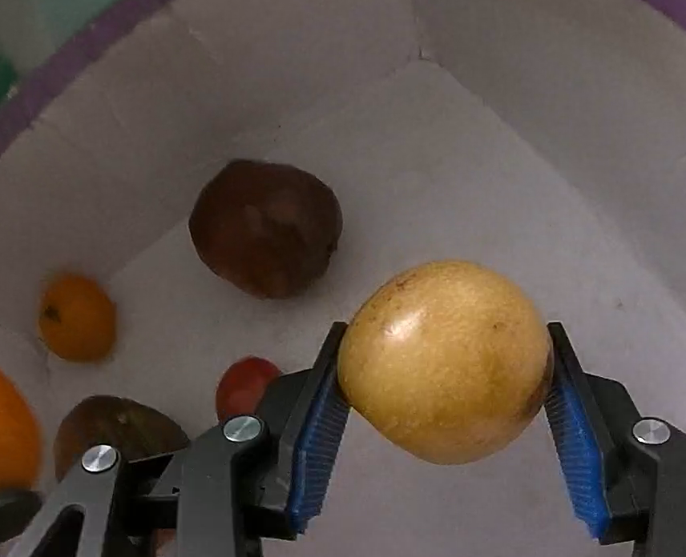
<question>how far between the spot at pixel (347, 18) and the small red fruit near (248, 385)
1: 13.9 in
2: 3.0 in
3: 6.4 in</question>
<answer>3</answer>
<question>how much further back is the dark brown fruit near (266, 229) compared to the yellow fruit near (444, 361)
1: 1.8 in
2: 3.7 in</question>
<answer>2</answer>
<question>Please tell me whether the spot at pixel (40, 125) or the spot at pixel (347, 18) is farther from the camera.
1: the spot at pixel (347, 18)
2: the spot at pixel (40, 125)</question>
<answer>1</answer>
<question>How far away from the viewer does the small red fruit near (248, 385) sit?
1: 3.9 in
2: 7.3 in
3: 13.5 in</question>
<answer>2</answer>
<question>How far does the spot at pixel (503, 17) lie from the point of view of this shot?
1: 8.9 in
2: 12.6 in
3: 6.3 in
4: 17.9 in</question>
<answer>3</answer>
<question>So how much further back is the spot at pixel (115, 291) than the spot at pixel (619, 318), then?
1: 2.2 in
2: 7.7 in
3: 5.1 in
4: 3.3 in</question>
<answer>4</answer>
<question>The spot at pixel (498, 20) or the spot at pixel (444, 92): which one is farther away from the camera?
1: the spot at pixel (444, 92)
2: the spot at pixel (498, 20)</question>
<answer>1</answer>
